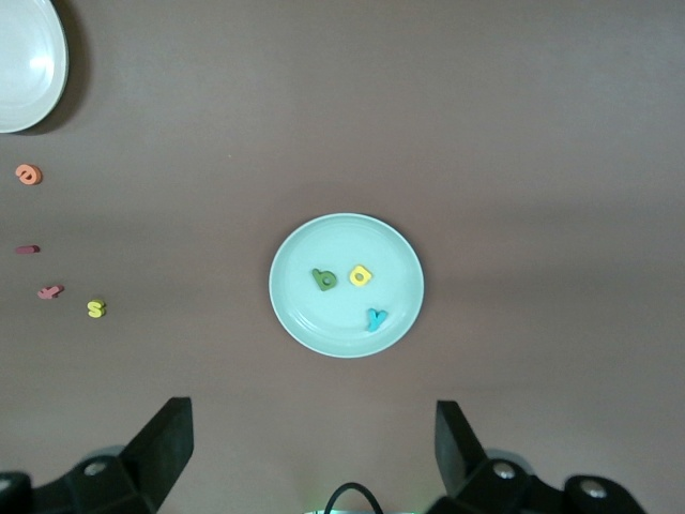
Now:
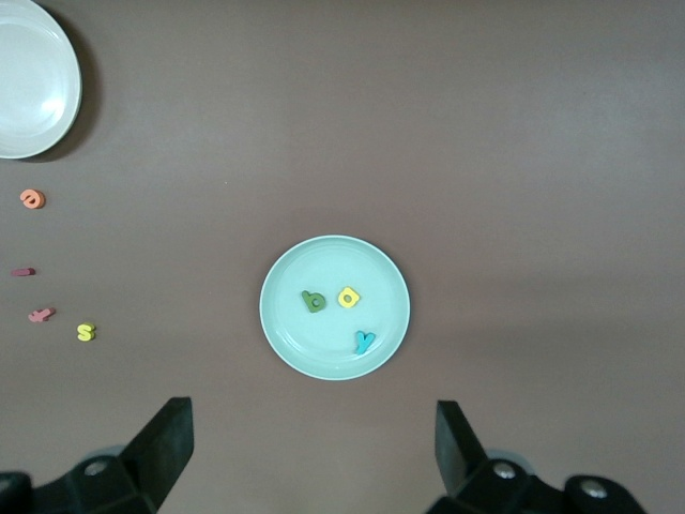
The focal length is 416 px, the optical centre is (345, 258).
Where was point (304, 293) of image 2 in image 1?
[314, 272]
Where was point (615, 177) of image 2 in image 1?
[652, 149]
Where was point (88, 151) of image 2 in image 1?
[82, 123]
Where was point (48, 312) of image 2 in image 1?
[57, 289]
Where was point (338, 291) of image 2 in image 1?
[350, 270]
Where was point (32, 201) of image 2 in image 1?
[29, 177]
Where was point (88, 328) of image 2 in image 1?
[98, 305]
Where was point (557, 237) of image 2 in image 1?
[582, 213]
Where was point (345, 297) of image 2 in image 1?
[356, 275]
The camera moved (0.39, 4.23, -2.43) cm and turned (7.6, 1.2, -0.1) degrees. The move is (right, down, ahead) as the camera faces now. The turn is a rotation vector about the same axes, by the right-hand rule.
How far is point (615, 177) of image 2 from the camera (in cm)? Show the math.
Same point in image 1: (652, 149)
Lens distortion: small
Corrected for the turn = (652, 149) rotated by (-7.6, -1.2, 0.1) degrees = (631, 208)
Shift in y = 208 - 177 = 31 px
Pixels from centre = 208 - 258 = -50 px
Depth = (focal length * move down - pixels from centre * move ahead) / shift = (416 * 4.23 - (-50) * (-2.43)) / 31 = (1759.68 - 121.5) / 31 = 1638.18 / 31 = 52.8 cm
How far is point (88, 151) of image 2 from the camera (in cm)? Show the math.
Same point in image 1: (82, 123)
Lens distortion: small
Corrected for the turn = (82, 123) rotated by (-7.6, -1.2, 0.1) degrees = (79, 180)
Shift in y = 180 - 151 = 29 px
Pixels from centre = 180 - 258 = -78 px
Depth = (focal length * move down - pixels from centre * move ahead) / shift = (416 * 4.23 - (-78) * (-2.43)) / 29 = (1759.68 - 189.54) / 29 = 1570.14 / 29 = 54.1 cm
